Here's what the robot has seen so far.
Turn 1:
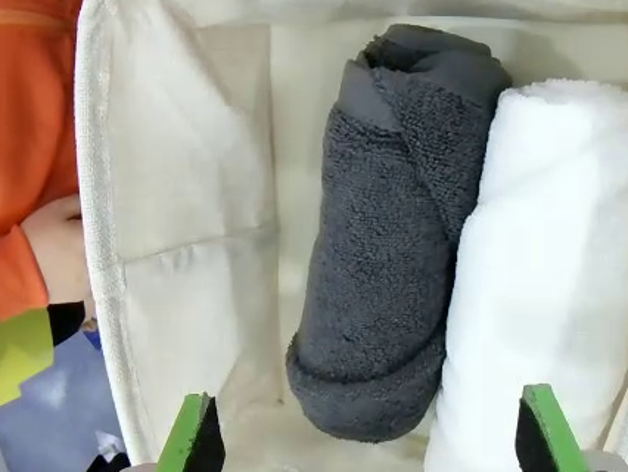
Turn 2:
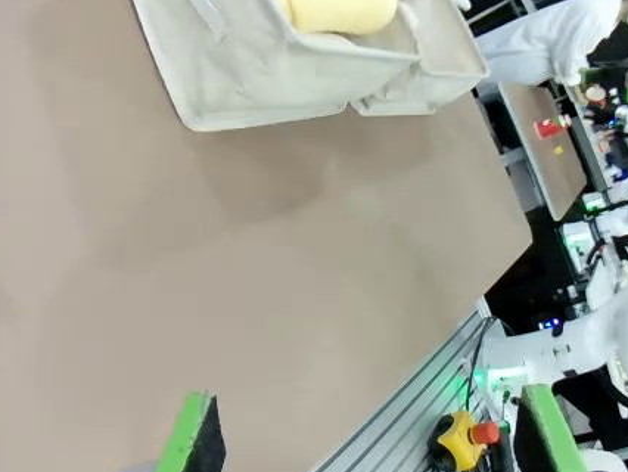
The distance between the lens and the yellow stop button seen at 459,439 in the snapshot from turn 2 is 79.8cm.
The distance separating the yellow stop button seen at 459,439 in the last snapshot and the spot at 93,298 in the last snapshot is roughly 66.2cm.
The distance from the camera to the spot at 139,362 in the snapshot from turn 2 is 35.0cm.
